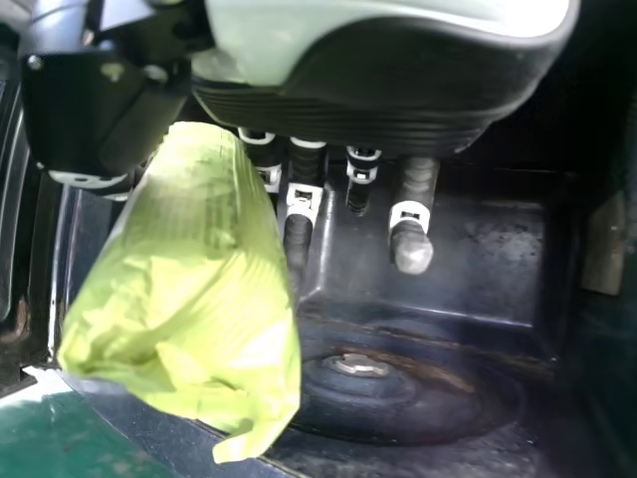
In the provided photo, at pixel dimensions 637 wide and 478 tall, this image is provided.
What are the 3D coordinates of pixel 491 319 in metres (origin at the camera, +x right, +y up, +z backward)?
(0.150, -0.089, -0.363)

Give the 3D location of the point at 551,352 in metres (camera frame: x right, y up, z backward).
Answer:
(0.191, -0.110, -0.305)

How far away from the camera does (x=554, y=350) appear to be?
30.2 centimetres

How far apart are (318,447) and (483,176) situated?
316mm

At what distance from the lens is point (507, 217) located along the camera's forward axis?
364 millimetres

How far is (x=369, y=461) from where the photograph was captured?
0.439ft

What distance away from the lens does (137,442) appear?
153mm

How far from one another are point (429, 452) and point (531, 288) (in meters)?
0.257

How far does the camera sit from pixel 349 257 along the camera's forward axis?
0.450 m

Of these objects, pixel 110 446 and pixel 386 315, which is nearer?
pixel 110 446

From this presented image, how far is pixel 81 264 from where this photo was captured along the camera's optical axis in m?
0.205

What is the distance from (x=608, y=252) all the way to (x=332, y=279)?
0.323 metres

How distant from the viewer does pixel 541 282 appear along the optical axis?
343 millimetres

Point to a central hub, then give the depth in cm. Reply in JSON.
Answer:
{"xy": [360, 365], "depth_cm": 25.6}

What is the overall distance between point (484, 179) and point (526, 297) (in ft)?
0.423

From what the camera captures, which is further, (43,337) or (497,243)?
(497,243)

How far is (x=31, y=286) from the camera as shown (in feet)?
0.597

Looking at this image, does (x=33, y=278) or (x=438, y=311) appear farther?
(x=438, y=311)
